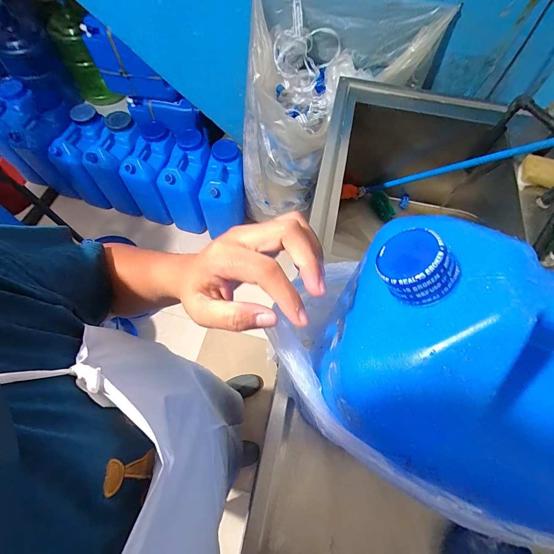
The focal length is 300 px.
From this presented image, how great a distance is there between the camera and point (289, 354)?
26.2cm

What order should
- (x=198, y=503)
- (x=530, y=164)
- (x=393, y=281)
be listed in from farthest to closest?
(x=530, y=164) → (x=198, y=503) → (x=393, y=281)

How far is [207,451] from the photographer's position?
304mm

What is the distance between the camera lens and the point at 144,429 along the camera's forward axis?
21.4 centimetres

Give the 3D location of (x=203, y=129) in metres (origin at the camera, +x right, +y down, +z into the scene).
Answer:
(-0.435, -0.877, 1.759)

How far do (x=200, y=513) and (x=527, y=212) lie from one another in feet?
3.038

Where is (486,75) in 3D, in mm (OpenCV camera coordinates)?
(679, -654, 961)

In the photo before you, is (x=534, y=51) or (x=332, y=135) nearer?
(x=332, y=135)

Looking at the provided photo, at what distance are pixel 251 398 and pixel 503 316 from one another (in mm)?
1276

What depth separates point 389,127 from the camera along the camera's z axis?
98.6cm

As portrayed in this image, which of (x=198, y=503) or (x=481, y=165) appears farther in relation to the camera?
(x=481, y=165)

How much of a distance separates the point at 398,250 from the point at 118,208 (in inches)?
72.65

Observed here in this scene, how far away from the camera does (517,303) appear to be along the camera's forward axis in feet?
0.482

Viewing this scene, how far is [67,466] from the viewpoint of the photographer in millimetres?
177

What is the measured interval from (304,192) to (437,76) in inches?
22.72

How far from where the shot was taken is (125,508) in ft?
0.667

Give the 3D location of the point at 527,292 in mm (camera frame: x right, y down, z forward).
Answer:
(125, 8, 147)

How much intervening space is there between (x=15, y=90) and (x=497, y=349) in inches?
89.04

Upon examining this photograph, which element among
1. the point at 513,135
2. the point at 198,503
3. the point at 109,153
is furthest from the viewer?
the point at 109,153

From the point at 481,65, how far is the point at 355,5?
44.3 centimetres

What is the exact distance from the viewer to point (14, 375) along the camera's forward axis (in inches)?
6.98

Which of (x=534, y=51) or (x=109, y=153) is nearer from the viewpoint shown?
(x=534, y=51)

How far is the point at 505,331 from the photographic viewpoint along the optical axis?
5.74 inches
